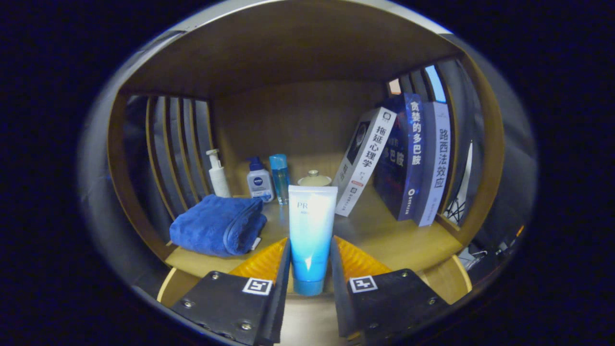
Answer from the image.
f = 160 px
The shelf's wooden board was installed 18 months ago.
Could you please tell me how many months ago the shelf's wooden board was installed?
The shelf's wooden board was installed 18 months ago.

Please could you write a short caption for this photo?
A gripper holds a tube in front of a wooden shelf of toiletries and books.

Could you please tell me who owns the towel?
The photo can't show that.

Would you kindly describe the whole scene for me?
A two-jawed gripper with orange pads holds a tube in front of a wooden shelf compartment, seen through a wide-angle lens. On the shelf are a folded towel, a few bottles and a round lidded jar. Several books with Chinese titles stand or lean on the right.

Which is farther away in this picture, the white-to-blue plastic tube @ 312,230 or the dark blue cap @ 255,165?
the dark blue cap

